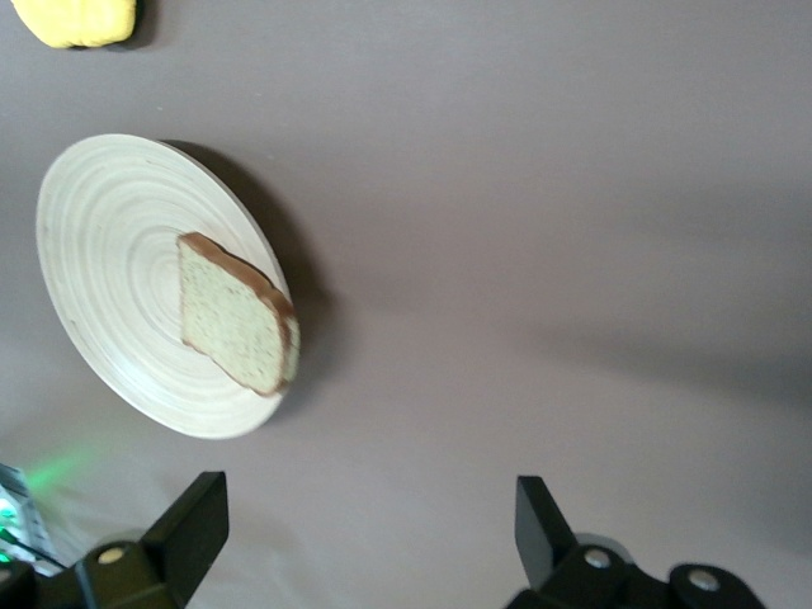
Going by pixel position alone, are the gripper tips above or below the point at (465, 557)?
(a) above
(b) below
a
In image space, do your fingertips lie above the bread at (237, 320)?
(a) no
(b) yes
a
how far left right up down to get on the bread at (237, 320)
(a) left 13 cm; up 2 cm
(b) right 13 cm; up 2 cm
a
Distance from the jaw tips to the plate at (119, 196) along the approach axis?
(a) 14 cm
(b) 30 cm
b
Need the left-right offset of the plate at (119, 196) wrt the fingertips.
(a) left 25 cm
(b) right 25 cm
a
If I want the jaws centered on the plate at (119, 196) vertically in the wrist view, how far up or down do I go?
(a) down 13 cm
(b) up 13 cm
b
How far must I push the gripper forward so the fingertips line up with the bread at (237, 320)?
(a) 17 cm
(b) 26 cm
b
